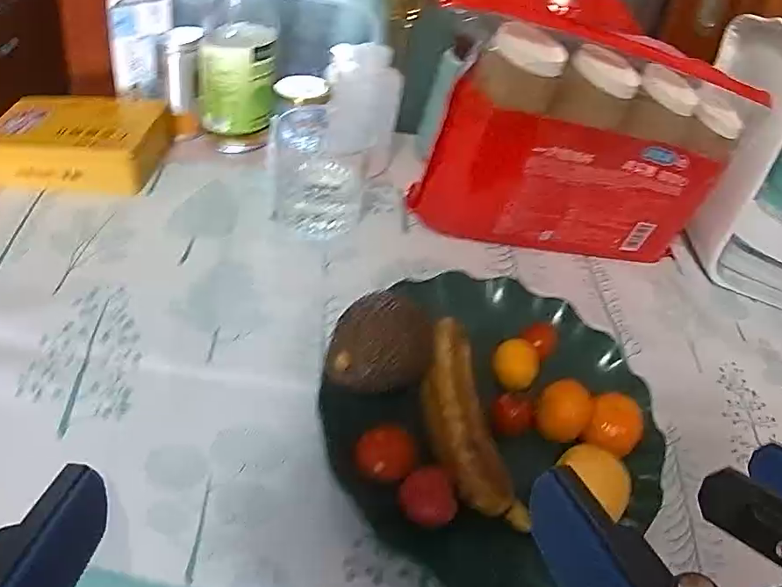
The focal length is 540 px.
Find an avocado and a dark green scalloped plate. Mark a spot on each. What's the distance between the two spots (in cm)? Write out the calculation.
Avocado: at (381, 346), depth: about 30.1 cm
Dark green scalloped plate: at (473, 556), depth: about 27.2 cm
Offset in the image plane: about 12.8 cm
Depth offset = 30.1 - 27.2 = 2.9 cm
Straight-line distance = sqrt(offset in the image plane^2 + depth offset^2) = sqrt(12.8^2 + 2.9^2) = 13.1 cm
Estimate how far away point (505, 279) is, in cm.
39.7
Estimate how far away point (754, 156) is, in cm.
37.2
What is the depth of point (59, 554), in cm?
8.6
